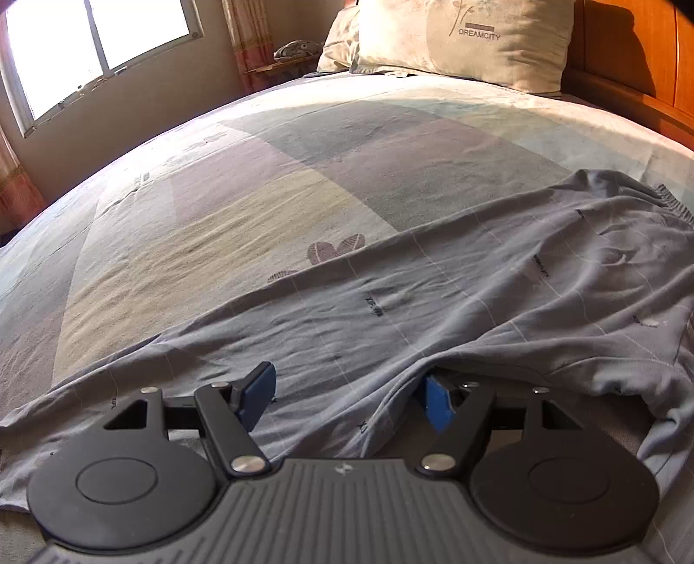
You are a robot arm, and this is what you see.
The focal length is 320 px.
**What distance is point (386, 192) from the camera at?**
In this image, the depth of point (386, 192) is roughly 11.7 inches.

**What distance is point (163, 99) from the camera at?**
In this image, the depth of point (163, 99) is roughly 63.4 inches.

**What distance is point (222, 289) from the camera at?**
In this image, the depth of point (222, 289) is roughly 9.7 inches.

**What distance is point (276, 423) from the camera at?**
In this image, the depth of point (276, 423) is roughly 6.5 inches.

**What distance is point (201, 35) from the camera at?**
In this image, the depth of point (201, 35) is roughly 59.2 inches.

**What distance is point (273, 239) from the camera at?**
In this image, the depth of point (273, 239) is roughly 11.0 inches.

